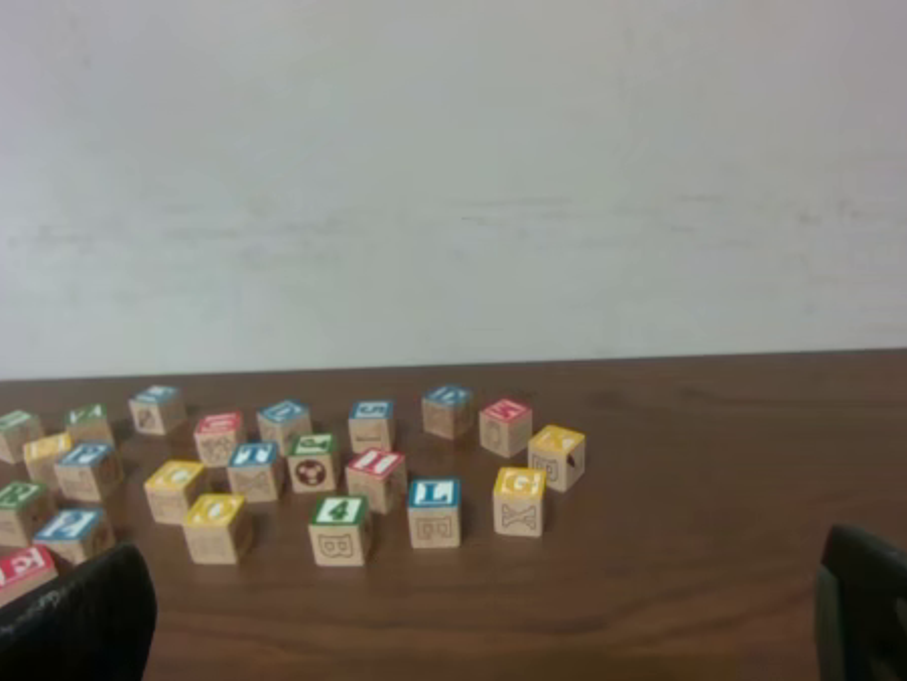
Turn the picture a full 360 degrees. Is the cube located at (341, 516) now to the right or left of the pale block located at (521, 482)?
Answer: Left
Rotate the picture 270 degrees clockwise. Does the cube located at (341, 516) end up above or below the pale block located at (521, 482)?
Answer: Below
